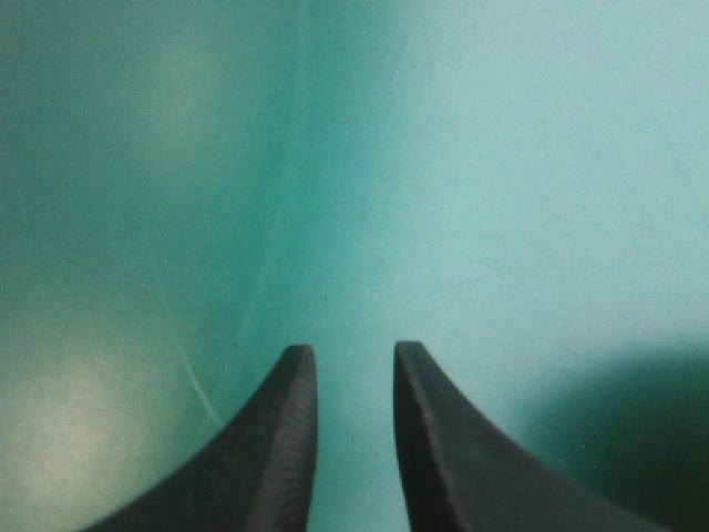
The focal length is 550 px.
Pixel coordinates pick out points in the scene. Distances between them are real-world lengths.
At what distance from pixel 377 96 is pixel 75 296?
7.26 inches

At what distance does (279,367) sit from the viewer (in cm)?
10.4

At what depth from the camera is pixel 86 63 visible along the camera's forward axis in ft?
0.97

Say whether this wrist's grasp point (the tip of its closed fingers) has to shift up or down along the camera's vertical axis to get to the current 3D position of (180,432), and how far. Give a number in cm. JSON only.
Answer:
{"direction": "down", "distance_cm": 5.6}

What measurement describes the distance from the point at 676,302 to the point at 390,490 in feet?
0.57

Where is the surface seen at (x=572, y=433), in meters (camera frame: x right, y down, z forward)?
(0.104, 0.092, 0.260)

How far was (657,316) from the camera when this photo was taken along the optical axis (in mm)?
280

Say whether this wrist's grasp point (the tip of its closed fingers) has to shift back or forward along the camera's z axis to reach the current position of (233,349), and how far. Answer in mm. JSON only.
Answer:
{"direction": "forward", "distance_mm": 140}

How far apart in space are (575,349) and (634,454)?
0.175 ft

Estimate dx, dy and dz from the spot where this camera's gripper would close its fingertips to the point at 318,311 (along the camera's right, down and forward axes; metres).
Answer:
(-0.017, 0.004, 0.147)

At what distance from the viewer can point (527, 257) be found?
0.28 meters

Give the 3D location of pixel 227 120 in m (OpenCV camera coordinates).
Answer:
(-0.065, -0.063, 0.293)

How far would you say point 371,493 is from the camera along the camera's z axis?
0.808 feet

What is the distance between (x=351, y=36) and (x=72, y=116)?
15.7 centimetres

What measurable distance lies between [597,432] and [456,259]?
104 mm

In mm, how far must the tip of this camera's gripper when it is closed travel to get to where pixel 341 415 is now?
144

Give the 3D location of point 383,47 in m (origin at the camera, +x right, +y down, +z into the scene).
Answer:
(0.019, -0.109, 0.314)

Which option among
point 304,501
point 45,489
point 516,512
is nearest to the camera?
point 516,512

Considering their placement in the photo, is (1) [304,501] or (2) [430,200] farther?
(2) [430,200]

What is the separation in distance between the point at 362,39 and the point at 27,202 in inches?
7.74

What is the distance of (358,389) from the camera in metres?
0.26

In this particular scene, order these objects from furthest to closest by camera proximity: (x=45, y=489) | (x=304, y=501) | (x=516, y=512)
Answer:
1. (x=45, y=489)
2. (x=304, y=501)
3. (x=516, y=512)

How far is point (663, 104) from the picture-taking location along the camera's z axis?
1.038 ft

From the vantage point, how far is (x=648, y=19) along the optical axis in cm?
33.3

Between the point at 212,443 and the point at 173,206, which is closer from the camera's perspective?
the point at 212,443

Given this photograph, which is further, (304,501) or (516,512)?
(304,501)

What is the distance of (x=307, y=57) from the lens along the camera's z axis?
308 millimetres
